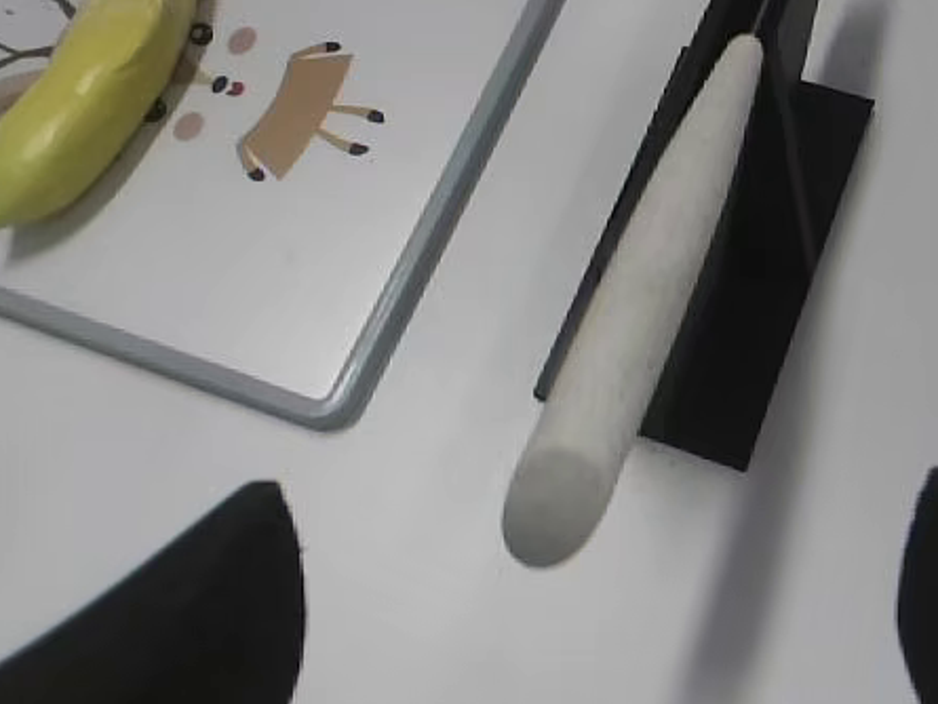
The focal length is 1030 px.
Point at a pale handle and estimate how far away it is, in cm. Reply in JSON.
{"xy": [593, 416], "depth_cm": 19.4}
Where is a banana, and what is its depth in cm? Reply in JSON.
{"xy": [81, 110], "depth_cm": 37.0}
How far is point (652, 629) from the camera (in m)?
0.330
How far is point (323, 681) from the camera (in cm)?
32.6
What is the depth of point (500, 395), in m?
0.361
